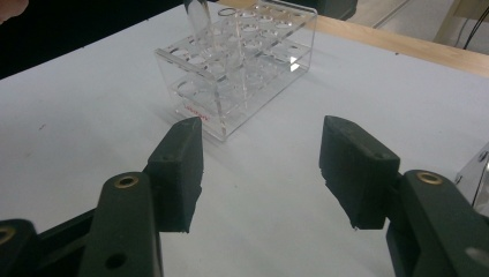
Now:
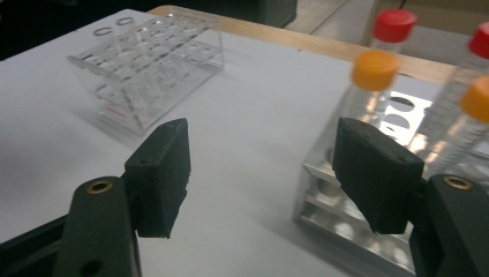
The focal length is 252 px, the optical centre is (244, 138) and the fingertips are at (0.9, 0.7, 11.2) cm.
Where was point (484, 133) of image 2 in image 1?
out of view
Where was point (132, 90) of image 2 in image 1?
[222, 92]
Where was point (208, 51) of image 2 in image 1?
[295, 50]
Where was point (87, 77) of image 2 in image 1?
[171, 73]
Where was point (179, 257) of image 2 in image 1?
out of view
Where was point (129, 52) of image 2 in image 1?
[220, 48]
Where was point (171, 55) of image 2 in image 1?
[263, 54]
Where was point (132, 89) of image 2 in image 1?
[222, 91]
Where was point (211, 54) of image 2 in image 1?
[300, 54]
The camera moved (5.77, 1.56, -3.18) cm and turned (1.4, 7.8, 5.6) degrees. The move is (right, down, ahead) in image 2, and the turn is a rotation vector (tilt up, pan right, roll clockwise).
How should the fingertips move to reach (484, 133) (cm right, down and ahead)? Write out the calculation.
Match in image 1: out of view, so can't triangulate
Depth: about 11.0 cm
Right of the camera = (x - centre x) * depth / focal length = (484 - 244) * 11.0 / 252 = 10.5 cm
Down from the camera = (y - centre y) * depth / focal length = (133 - 138) * 11.0 / 252 = -0.2 cm
Offset = (right, down, depth) - fingertips = (10.5, -0.2, 11.0) - (0.9, 0.7, 11.2) = (9.6, -0.9, -0.2) cm
Is that point where the fingertips would close? no
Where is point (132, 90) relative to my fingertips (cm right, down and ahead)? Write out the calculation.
Match in image 1: (222, 92)
Lens distortion: small
Corrected for the turn = (222, 92) rotated by (-1.4, -7.8, -5.6) degrees = (183, 101)
Disparity in x = 183 - 132 = 51 px
Pixels from centre = 183 - 244 = -61 px
Depth = (focal length * move right - pixels from centre * move ahead) / disparity = (252 * 5.77 - (-61) * (-3.18)) / 51 = (1454.04 - 193.98) / 51 = 1260.06 / 51 = 24.7 cm
Right of the camera = (x - centre x) * depth / focal length = (132 - 244) * 24.7 / 252 = -11.0 cm
Down from the camera = (y - centre y) * depth / focal length = (90 - 138) * 24.7 / 252 = -4.7 cm
Offset = (right, down, depth) - fingertips = (-11.0, -4.7, 24.7) - (0.9, 0.7, 11.2) = (-11.9, -5.4, 13.5) cm
Is that point where the fingertips would close? no
